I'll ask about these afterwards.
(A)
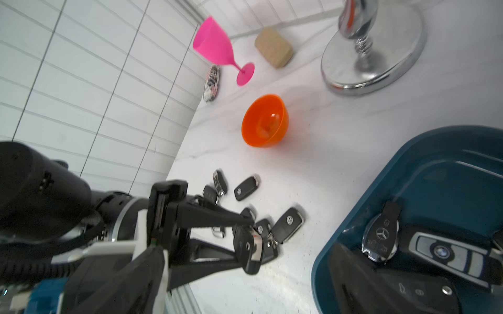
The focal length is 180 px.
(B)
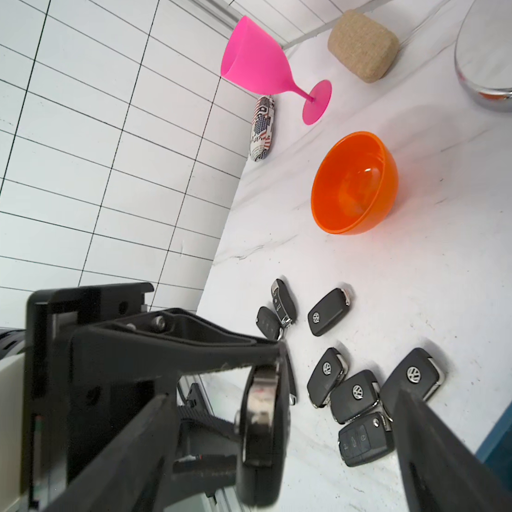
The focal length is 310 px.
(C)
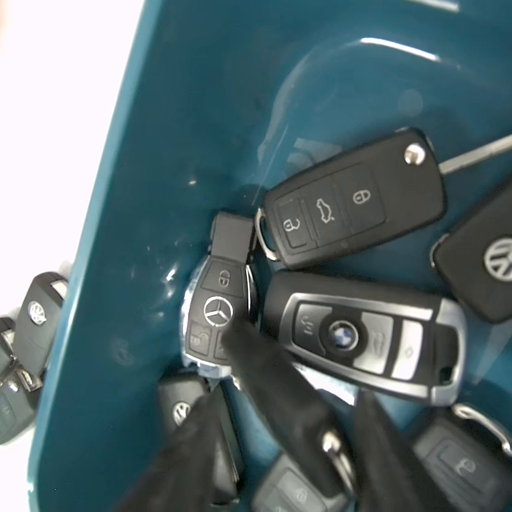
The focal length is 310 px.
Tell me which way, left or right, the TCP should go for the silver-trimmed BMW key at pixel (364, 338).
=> right
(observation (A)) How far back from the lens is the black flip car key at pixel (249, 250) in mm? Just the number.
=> 163
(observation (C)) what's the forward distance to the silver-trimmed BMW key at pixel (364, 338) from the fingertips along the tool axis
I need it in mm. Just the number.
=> 23
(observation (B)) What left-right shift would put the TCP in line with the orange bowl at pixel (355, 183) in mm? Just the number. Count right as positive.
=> 88
